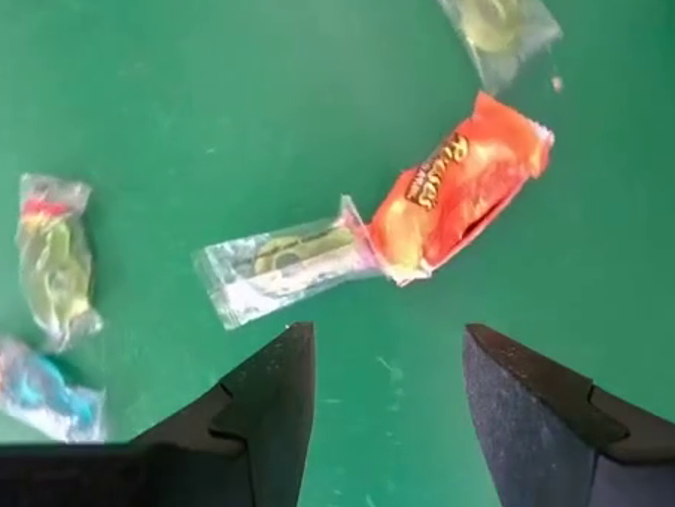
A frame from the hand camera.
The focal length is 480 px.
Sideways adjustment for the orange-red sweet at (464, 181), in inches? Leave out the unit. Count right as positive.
1.4
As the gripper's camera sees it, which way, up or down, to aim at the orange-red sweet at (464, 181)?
up
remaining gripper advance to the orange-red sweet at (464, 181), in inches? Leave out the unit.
3.5
